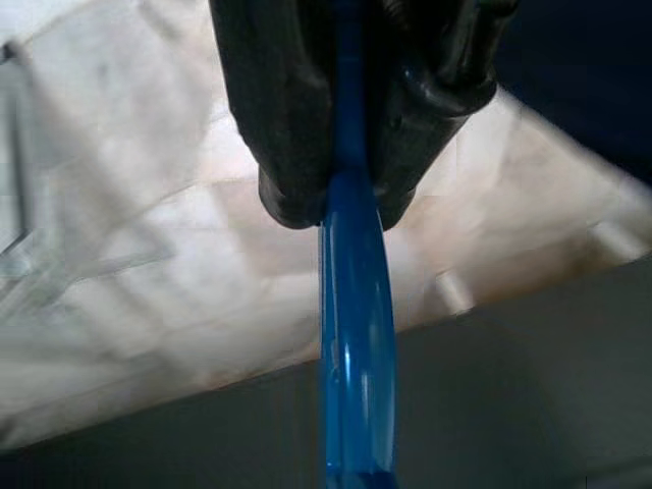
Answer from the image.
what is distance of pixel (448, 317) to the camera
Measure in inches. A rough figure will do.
30
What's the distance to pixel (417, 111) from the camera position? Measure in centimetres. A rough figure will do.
6
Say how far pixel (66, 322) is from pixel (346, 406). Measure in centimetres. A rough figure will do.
97
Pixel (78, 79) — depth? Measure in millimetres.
622
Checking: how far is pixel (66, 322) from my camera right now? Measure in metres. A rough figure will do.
0.85
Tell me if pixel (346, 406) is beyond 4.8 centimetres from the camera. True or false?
true
